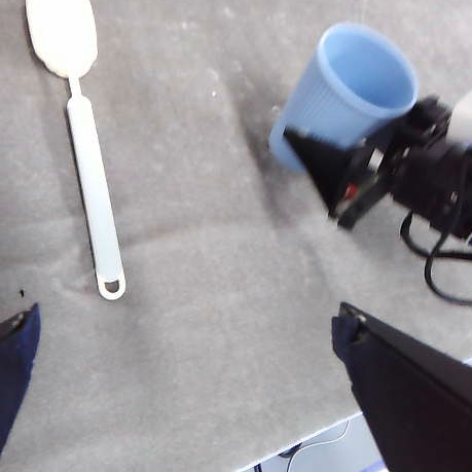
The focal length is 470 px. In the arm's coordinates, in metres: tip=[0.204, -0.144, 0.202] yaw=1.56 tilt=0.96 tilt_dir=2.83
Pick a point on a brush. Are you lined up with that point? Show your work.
Brush: pixel (82, 153)
Spot straight below the gripper: (65, 422)
Gap right in the image: about -0.017 m (measured in the arm's xy plane; from this camera angle, the point appears right of the landing spot)
Gap up in the image: about 0.189 m
Image right, in the arm's axes = (cos(yaw), sin(yaw)) = (cos(1.56), sin(1.56)) = (0.011, 1.000)
Image up, in the arm's axes = (-sin(yaw), cos(yaw)) = (-1.000, 0.011)
Move = gap right * image right + gap up * image up = -0.017 * (0.011, 1.000) + 0.189 * (-1.000, 0.011) = (-0.189, -0.015) m
New position = tip + move = (0.204, -0.144) + (-0.189, -0.015) = (0.015, -0.159) m
Distance to move = sqrt((-0.189)^2 + (-0.015)^2) = 0.190 m
Lined up (within 0.02 m)? 0.190 >= 0.02, so no
